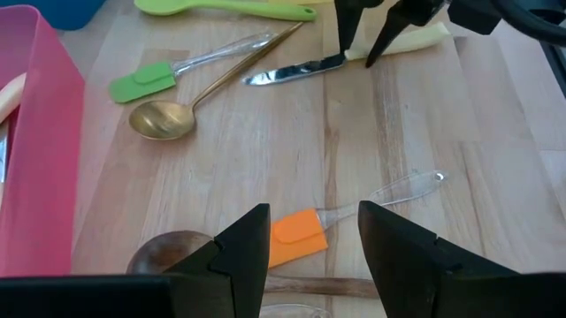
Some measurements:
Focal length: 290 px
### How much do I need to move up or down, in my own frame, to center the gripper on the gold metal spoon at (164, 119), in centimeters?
up by 0.7cm

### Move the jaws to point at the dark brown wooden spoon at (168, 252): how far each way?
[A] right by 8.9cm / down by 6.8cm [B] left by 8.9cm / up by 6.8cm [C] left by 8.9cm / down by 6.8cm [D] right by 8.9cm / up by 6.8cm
[C]

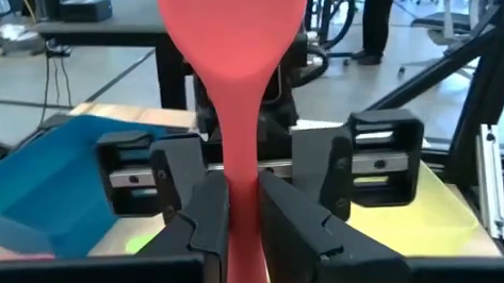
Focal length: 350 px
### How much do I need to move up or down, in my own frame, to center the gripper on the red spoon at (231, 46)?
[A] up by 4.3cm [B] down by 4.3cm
[A]

